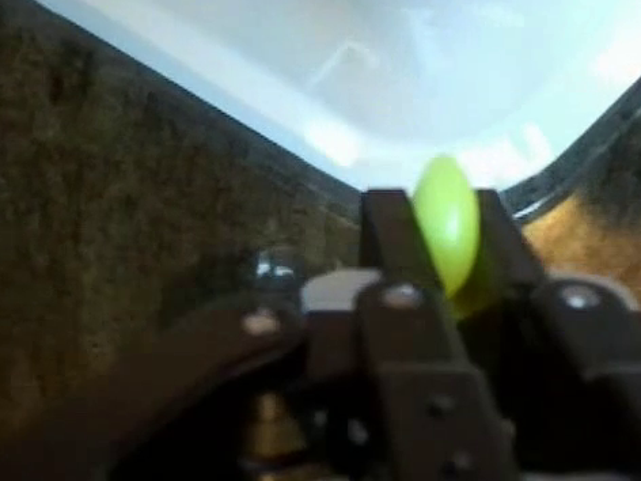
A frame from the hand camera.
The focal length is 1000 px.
Which is nearer in depth, the point at (143, 56) or the point at (26, 404)? Tell me briefly.
=> The point at (143, 56) is nearer.
Which sits closer to the camera, the point at (292, 40) or the point at (83, 465), in this frame? Tell me briefly.
=> The point at (83, 465), it seems.
The point at (14, 404) — depth? Tell me briefly.
=> Looks like 51.8 centimetres.
How far is the point at (581, 127) from where the picture was taken? Tell me briefly.
=> Depth: 45.0 centimetres.
how far away is the point at (523, 140) from the camera in this shot
Tell me briefly.
=> Depth: 47.0 centimetres.
